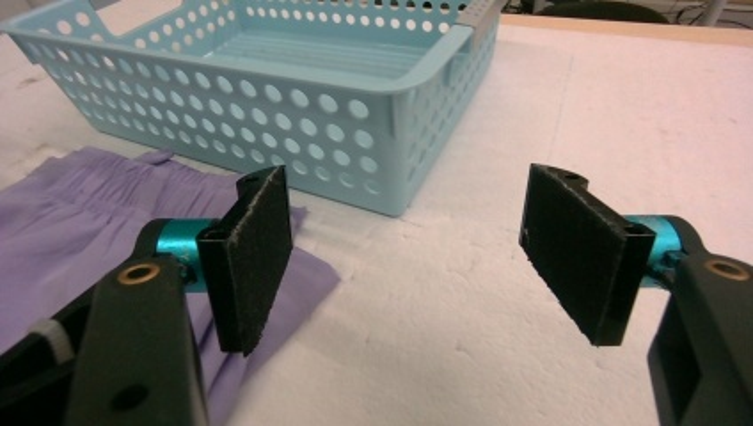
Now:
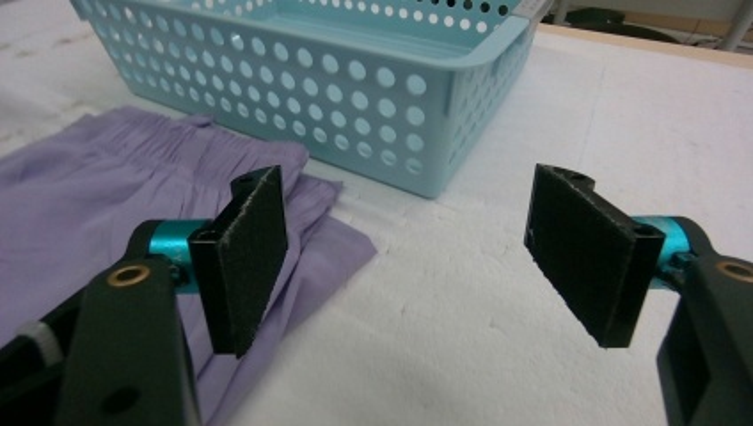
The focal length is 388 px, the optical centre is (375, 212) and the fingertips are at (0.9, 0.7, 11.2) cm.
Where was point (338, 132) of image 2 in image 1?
[294, 158]
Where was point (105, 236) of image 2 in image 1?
[62, 290]
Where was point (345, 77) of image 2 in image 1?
[290, 105]
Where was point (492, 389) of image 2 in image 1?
[459, 418]
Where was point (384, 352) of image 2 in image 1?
[348, 387]
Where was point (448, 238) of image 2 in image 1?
[413, 258]
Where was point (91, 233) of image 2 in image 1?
[48, 288]
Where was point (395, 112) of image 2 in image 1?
[344, 137]
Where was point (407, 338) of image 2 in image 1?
[372, 369]
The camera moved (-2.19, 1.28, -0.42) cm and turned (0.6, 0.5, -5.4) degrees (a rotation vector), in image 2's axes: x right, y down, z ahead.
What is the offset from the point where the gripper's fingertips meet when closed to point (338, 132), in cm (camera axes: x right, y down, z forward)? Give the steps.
Match in image 1: (294, 158)
Lens distortion: small
With the camera's turn undone = (294, 158) rotated by (-0.6, -0.5, 5.4) degrees = (296, 154)
Shift in x = 296 - 338 = -42 px
Pixels from centre = 296 - 375 = -79 px
Depth = (focal length × move right - pixels from centre × move ahead) / shift = (388 × (-2.19) - (-79) × (-0.42)) / (-42) = (-849.72 - 33.18) / (-42) = -882.9 / (-42) = 21.0 cm
Right of the camera = (x - centre x) × depth / focal length = (338 - 375) × 21.0 / 388 = -2.0 cm
Down from the camera = (y - centre y) × depth / focal length = (132 - 212) × 21.0 / 388 = -4.3 cm
From the fingertips = (right, down, depth) - fingertips = (-2.0, -4.3, 21.0) - (0.9, 0.7, 11.2) = (-2.9, -5.0, 9.8) cm
Between the fingers? no
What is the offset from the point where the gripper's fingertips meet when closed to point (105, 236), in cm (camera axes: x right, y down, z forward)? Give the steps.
Match in image 1: (62, 290)
Lens distortion: small
With the camera's turn undone = (62, 290) rotated by (-0.6, -0.5, 5.4) degrees = (50, 265)
Shift in x = 50 - 105 = -55 px
Pixels from centre = 50 - 375 = -325 px
Depth = (focal length × move right - pixels from centre × move ahead) / shift = (388 × (-2.19) - (-325) × (-0.42)) / (-55) = (-849.72 - 136.5) / (-55) = -986.22 / (-55) = 17.9 cm
Right of the camera = (x - centre x) × depth / focal length = (105 - 375) × 17.9 / 388 = -12.5 cm
Down from the camera = (y - centre y) × depth / focal length = (236 - 212) × 17.9 / 388 = 1.1 cm
From the fingertips = (right, down, depth) - fingertips = (-12.5, 1.1, 17.9) - (0.9, 0.7, 11.2) = (-13.4, 0.4, 6.7) cm
Between the fingers? no
